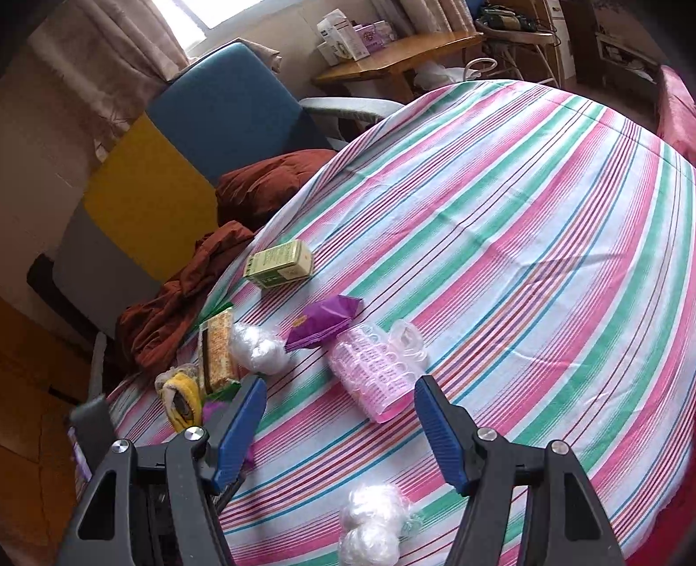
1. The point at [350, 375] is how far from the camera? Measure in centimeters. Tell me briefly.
Around 16.8 cm.
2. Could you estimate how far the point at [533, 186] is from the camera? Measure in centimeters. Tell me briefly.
21.3 cm from the camera.
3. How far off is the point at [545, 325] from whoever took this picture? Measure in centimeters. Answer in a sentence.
The depth is 15.2 cm.
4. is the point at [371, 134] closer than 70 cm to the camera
yes
